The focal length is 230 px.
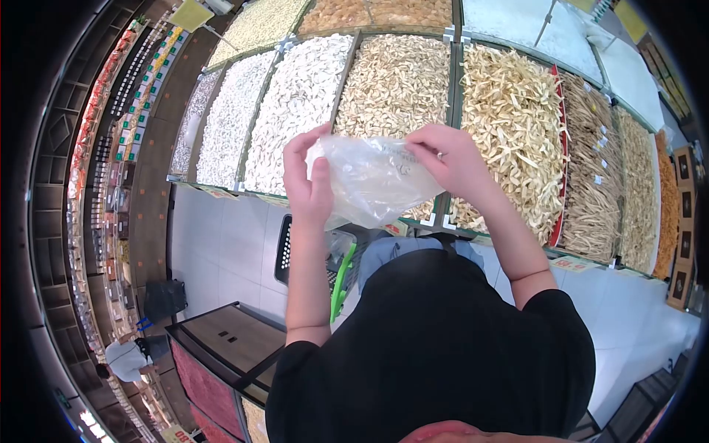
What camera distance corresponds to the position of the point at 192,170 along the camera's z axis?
0.888 meters

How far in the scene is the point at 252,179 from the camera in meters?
0.795

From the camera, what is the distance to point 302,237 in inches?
12.86

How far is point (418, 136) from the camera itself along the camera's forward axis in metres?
0.270

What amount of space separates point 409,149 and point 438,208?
431 millimetres

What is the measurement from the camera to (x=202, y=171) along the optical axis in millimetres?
904

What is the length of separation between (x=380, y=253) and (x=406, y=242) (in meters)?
0.091

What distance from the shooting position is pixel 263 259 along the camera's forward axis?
1.800m

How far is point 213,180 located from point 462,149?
1.035 meters

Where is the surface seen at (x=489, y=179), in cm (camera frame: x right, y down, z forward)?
(16.2, -6.6, 26.0)

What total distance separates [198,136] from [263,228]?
3.268 feet

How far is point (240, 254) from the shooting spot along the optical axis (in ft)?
5.977

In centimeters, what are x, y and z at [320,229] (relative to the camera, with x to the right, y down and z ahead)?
(-6.5, -0.2, 32.7)

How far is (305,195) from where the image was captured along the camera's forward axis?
28.2 centimetres

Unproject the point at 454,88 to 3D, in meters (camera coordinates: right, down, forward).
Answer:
(0.320, -0.511, 0.655)

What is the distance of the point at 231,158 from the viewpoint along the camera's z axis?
0.852 m

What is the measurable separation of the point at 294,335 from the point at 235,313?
1436mm
